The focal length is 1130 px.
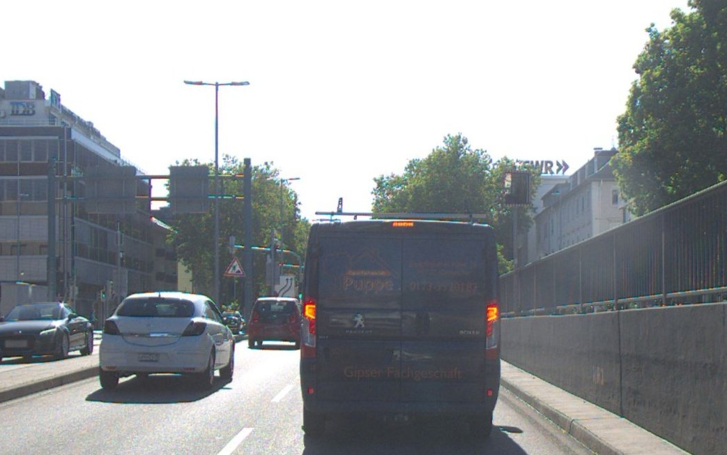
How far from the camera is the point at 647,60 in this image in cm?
4178

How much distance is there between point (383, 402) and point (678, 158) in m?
32.0

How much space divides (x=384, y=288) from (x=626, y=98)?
1247 inches

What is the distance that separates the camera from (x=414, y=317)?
1093 cm

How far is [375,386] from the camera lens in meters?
10.9

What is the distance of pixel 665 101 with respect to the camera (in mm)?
39046

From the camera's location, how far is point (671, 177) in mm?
40170

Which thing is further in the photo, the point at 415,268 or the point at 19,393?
the point at 19,393

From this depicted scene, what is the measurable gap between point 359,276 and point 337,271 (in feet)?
0.72

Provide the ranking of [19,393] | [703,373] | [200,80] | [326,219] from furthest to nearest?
[200,80], [19,393], [326,219], [703,373]

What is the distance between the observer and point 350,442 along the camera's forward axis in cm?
1123

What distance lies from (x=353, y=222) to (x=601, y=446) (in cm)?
315

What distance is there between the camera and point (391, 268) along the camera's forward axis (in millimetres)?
10974

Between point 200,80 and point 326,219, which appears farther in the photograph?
point 200,80

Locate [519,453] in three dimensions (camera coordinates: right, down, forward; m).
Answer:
(1.50, 2.07, 10.69)

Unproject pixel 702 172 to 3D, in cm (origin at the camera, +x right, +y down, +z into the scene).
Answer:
(1132, -175, 3725)

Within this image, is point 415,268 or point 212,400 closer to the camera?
point 415,268

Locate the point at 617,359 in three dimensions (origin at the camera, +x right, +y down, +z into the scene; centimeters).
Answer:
(287, 141, 1250)

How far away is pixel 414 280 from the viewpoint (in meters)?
11.0

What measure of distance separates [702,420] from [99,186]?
144 feet

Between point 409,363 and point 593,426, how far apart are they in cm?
206

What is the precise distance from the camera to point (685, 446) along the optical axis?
382 inches

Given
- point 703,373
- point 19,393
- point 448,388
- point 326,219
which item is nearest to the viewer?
point 703,373
